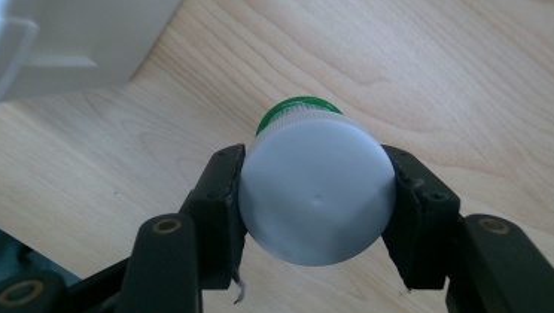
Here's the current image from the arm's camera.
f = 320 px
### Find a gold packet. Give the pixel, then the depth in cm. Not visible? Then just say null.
null

### What depth does the camera see the small white bottle at (314, 191) at? Not visible? Then just say null.
8.3 cm

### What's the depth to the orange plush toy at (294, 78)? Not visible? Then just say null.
null

### Could you work out the distance between the point at (545, 225) and the point at (530, 115)?
8.3 cm

